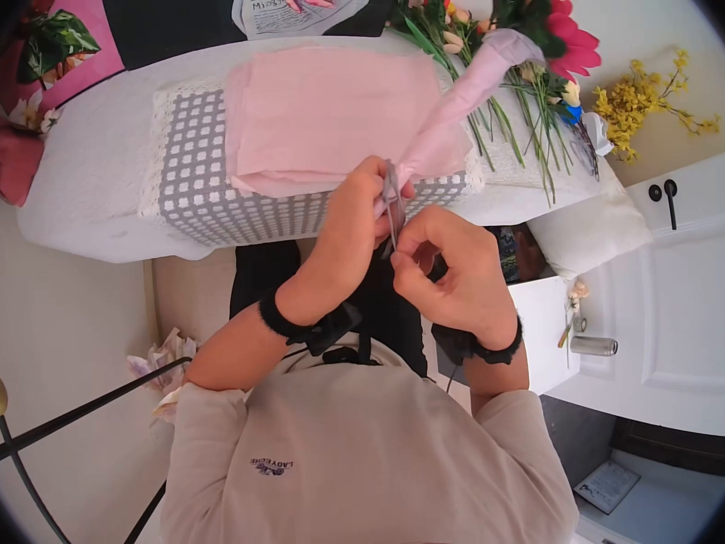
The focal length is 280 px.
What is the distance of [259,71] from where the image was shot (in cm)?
26.8

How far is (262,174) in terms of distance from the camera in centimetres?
27.3

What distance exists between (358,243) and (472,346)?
17.7 cm

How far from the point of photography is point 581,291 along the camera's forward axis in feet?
2.698

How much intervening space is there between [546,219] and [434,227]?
810 millimetres

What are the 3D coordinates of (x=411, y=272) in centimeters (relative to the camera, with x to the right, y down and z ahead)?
(3.7, 0.0, 21.1)

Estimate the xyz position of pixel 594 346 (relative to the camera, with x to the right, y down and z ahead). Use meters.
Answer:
(0.820, 0.266, 0.700)

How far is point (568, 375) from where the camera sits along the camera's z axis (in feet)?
2.701

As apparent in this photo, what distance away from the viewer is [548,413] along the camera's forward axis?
1690 mm

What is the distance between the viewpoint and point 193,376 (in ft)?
0.885

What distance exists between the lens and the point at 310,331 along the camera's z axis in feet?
0.849

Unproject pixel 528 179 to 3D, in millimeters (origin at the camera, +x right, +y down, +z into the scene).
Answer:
(281, -157, 390)

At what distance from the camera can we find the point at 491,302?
210 millimetres

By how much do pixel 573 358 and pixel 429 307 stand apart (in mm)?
1044

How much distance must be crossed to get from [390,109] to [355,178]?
7.65 inches

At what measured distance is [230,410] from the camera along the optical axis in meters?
0.261
